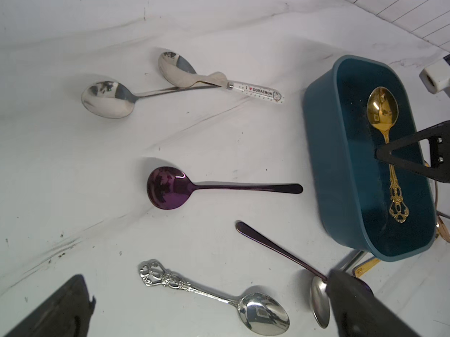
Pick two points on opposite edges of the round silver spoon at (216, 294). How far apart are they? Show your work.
Physical span ≈ 16.5 cm
Edge pixels: (143, 263), (288, 325)
Span in pixels = √((288 − 143)² + (325 − 263)²) = 158 px
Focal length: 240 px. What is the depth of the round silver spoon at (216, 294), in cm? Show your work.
Depth = focal length × physical span / span in pixels = 240 × 16.5 / 158 = 25.1 cm
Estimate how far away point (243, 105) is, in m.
0.32
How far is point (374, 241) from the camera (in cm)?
34.8
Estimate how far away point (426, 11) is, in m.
0.53
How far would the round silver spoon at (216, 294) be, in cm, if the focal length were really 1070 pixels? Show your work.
Depth = focal length × physical span / span in pixels = 1070 × 16.5 / 158 = 111.7 cm
